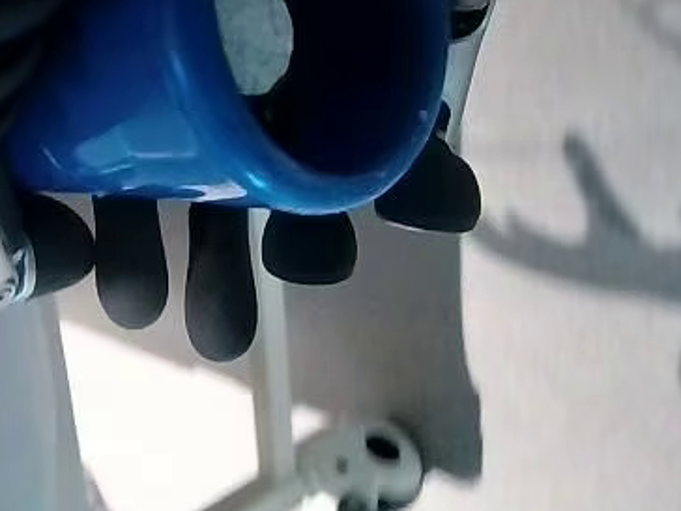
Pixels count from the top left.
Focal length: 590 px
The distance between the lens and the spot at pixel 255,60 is 7 cm.
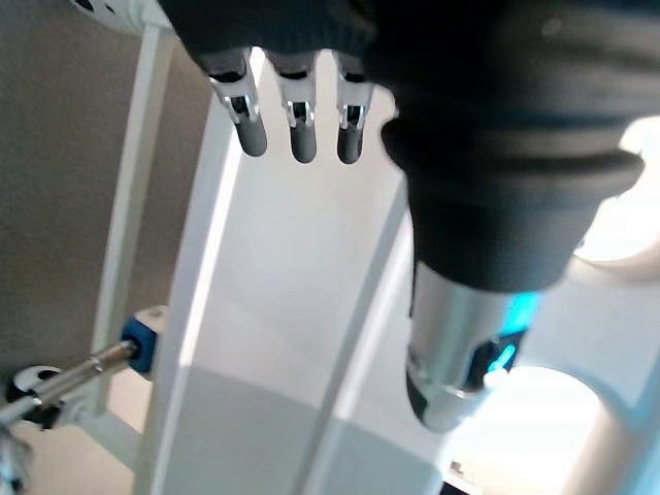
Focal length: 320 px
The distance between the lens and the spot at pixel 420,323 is 8 cm.
